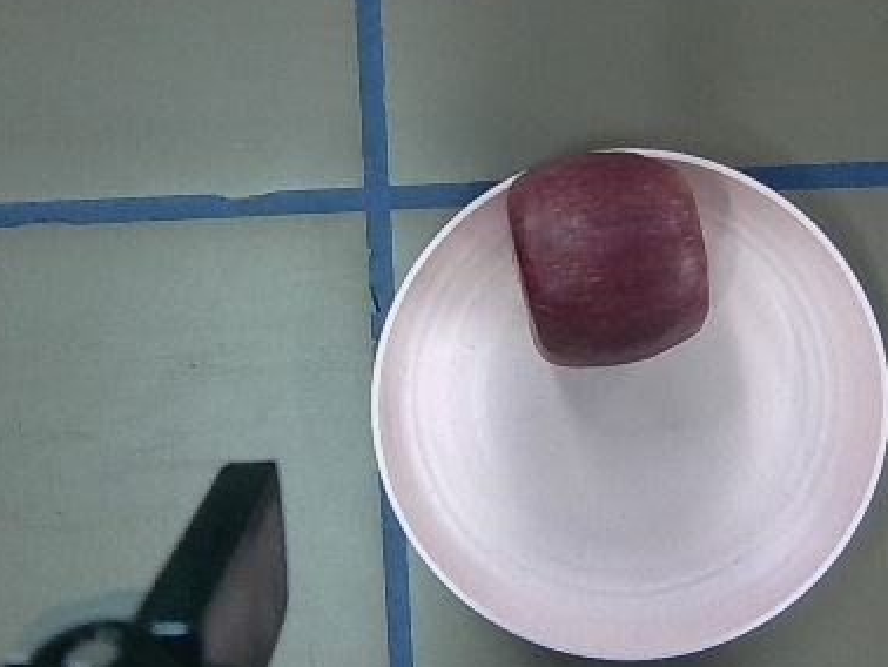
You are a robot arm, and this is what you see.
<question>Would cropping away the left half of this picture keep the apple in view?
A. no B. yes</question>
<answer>B</answer>
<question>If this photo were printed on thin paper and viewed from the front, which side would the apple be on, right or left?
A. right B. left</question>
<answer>A</answer>
